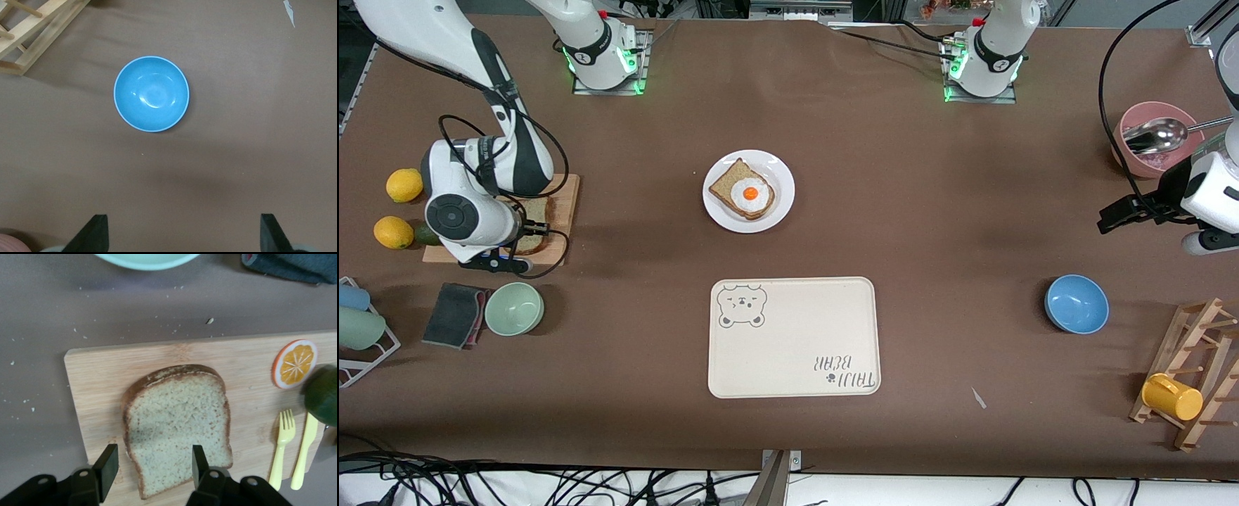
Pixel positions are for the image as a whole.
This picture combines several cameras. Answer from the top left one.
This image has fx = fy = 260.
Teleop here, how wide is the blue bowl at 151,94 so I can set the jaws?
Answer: My estimate is 13.6cm.
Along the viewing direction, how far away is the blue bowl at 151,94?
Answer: Close to 49.9cm.
